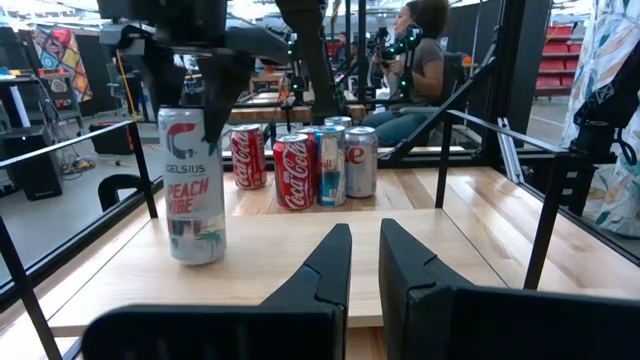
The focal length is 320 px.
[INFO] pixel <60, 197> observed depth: 2.978m
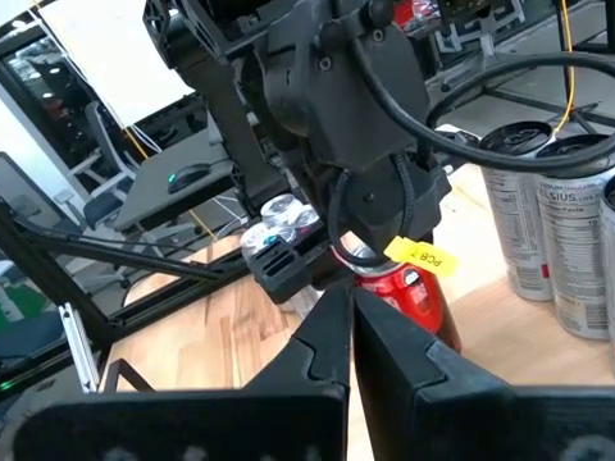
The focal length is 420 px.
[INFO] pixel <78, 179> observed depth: 3.299m
